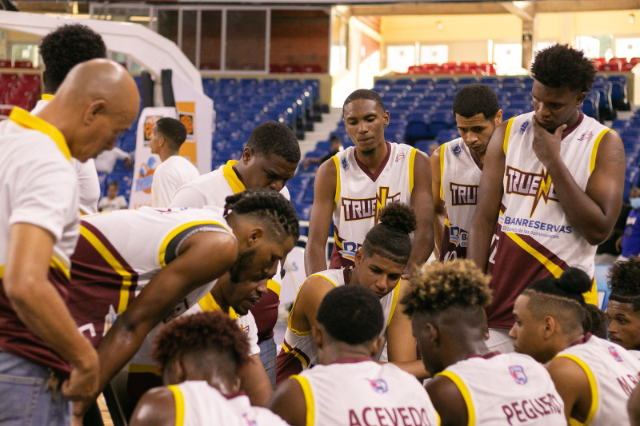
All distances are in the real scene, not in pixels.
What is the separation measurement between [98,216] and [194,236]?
36 centimetres

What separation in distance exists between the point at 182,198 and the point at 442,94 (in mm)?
13438

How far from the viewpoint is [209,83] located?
19031 millimetres

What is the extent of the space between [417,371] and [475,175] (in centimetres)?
122

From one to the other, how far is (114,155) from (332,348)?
13.9 meters

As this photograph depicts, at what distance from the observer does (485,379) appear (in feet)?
7.69

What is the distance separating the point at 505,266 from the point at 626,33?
71.2 ft

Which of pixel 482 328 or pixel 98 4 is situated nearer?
pixel 482 328

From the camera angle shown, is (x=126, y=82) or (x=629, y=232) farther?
(x=629, y=232)

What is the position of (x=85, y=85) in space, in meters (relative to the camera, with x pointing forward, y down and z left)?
(1.89, -0.34, 0.63)

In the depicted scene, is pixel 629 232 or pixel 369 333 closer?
pixel 369 333

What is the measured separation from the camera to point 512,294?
3.22 metres

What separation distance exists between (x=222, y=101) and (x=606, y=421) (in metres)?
15.8

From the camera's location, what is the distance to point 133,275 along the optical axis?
2.19 m

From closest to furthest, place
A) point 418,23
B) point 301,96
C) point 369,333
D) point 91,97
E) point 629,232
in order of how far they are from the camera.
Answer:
point 91,97 < point 369,333 < point 629,232 < point 301,96 < point 418,23

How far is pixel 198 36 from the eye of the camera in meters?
20.2

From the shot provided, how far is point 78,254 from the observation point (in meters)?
2.14

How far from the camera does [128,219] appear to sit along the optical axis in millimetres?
2213

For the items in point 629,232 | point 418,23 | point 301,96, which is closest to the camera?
point 629,232

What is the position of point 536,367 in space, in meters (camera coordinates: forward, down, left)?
(2.43, 0.53, -0.75)

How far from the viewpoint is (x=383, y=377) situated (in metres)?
2.19

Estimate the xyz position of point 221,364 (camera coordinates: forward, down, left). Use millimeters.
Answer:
(1994, 429, 281)

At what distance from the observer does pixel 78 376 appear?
73.3 inches
